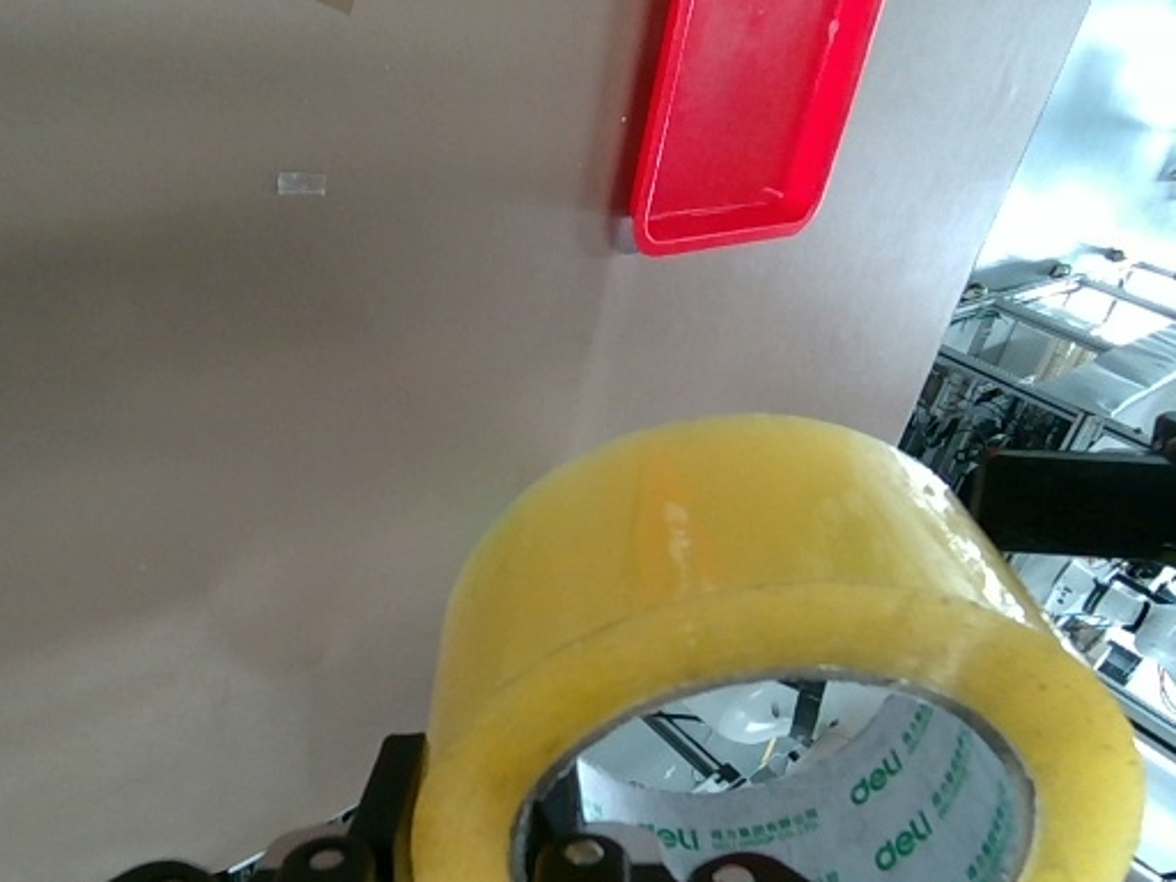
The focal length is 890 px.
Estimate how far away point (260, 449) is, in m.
0.616
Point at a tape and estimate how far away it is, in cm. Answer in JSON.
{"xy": [703, 554], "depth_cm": 12.2}
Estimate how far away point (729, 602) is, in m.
0.116
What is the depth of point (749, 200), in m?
0.856
